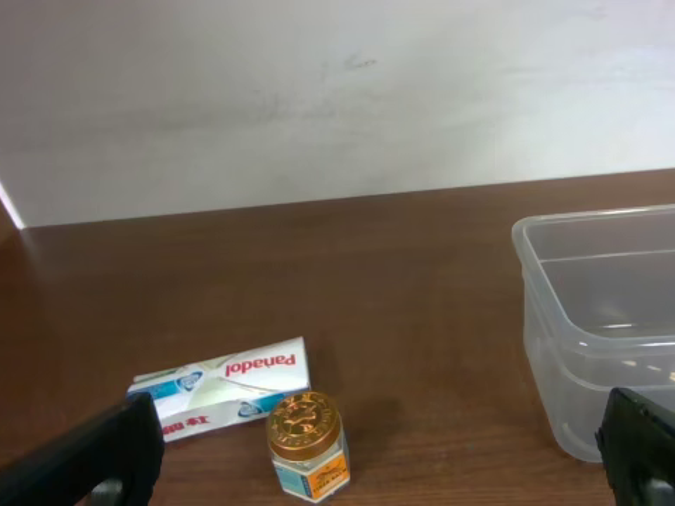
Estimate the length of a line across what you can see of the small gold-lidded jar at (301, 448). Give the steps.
Real size: about 4.0 cm
Opposite edges: (271, 455), (345, 439)
Size in pixels = sqrt((345 - 271)^2 + (455 - 439)^2) = 76 px
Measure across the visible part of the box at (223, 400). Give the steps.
Real size: about 4.6 cm
Opposite edges: (213, 359), (229, 425)
Size in pixels = sqrt((229 - 213)^2 + (425 - 359)^2) = 68 px
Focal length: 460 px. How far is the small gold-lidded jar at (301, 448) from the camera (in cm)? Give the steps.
Depth = focal length * real size / size in pixels = 460 * 4.0 / 76 = 24.2 cm
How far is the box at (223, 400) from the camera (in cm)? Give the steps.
Depth = focal length * real size / size in pixels = 460 * 4.6 / 68 = 31.1 cm
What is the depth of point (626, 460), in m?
0.086
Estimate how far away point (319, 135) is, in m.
0.593
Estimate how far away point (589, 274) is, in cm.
31.4
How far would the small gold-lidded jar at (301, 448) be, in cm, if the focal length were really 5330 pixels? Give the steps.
Depth = focal length * real size / size in pixels = 5330 * 4.0 / 76 = 280.5 cm
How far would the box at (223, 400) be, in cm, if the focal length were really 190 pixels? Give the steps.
Depth = focal length * real size / size in pixels = 190 * 4.6 / 68 = 12.9 cm
